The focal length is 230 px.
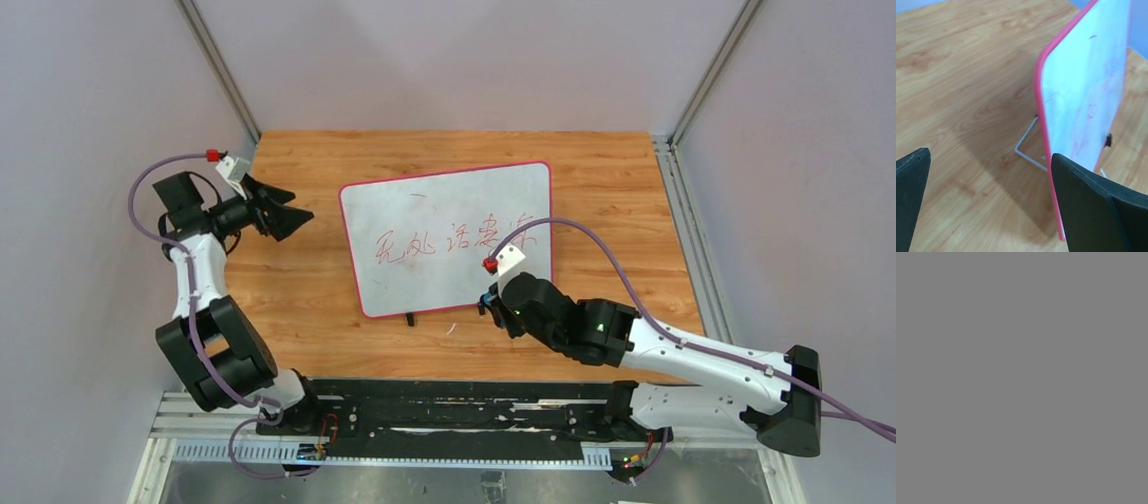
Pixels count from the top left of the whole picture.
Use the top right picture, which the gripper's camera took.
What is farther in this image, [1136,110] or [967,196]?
[1136,110]

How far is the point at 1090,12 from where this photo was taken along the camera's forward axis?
250mm

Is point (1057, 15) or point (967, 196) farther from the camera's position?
point (1057, 15)

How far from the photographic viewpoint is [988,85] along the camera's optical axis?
1.628 ft

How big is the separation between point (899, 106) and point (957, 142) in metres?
0.12

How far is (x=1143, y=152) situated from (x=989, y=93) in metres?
0.39

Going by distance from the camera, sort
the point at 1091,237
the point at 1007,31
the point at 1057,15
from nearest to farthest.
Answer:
the point at 1091,237, the point at 1007,31, the point at 1057,15

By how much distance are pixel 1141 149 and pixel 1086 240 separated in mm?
545

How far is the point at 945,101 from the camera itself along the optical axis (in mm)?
431

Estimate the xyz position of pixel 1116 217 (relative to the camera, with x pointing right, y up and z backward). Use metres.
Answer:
(0.030, -0.029, -0.076)

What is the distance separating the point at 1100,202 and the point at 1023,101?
0.44 m

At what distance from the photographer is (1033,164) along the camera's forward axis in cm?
43.5

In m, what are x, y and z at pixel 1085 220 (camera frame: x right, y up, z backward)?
(0.026, -0.040, -0.099)

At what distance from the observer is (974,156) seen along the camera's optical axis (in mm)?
395

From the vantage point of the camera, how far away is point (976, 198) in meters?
0.36

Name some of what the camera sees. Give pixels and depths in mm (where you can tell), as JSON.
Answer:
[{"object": "thin wire stand", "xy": [1020, 153]}, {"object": "whiteboard", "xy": [1090, 78], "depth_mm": 305}]

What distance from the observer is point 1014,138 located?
1.474ft

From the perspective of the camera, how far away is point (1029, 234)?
0.36 meters
